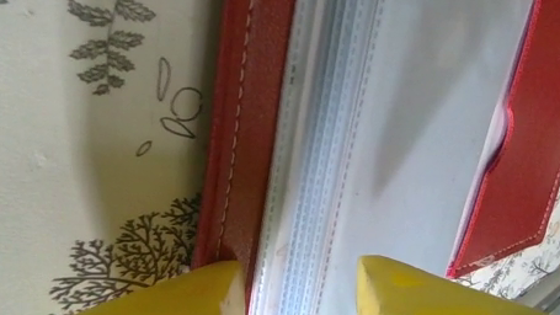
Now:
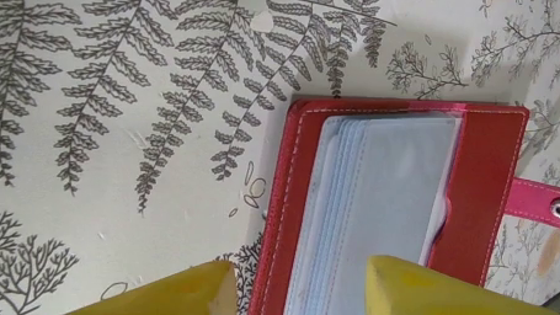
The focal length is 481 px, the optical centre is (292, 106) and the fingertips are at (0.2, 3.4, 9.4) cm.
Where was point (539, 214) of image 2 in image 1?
out of view
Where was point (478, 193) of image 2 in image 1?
[550, 103]
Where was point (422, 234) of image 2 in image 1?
[475, 157]
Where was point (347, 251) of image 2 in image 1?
[356, 180]
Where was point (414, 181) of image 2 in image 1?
[465, 73]
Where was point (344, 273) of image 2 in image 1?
[350, 217]
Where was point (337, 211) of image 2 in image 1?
[338, 116]
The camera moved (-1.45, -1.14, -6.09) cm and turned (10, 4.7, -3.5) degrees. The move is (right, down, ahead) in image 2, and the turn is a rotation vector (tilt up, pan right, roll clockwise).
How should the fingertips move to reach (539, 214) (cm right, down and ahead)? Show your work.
In image 1: out of view, so can't triangulate
Estimated depth ≈ 25.4 cm
Right of the camera ≈ 13.2 cm
Down from the camera ≈ 5.8 cm
From the fingertips = (right, down, depth) − fingertips = (13.2, 5.8, 25.4) − (0.2, 3.4, 9.4) = (13.0, 2.4, 16.0) cm
Would the fingertips close on that exact spot? no
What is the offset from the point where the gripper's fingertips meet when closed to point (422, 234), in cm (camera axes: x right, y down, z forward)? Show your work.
In image 1: (475, 157)
Lens distortion: small
Without the rotation = (475, 157) rotated by (-10, -4.7, 3.5) degrees = (431, 252)
Parallax in y = 252 − 234 = 18 px
Pixels from centre = 252 − 106 = 146 px
Depth = (focal length × move down − pixels from centre × move ahead) ÷ parallax = (481 × (-1.14) − 146 × (-6.09)) ÷ 18 = (-548.34 − (-889.14)) ÷ 18 = 340.8 ÷ 18 = 18.9 cm
Right of the camera = (x − centre x) × depth ÷ focal length = (422 − 292) × 18.9 ÷ 481 = 5.1 cm
Down from the camera = (y − centre y) × depth ÷ focal length = (234 − 106) × 18.9 ÷ 481 = 5.0 cm
From the fingertips = (right, down, depth) − fingertips = (5.1, 5.0, 18.9) − (0.2, 3.4, 9.4) = (4.9, 1.6, 9.5) cm
Would the fingertips close on that exact spot? no
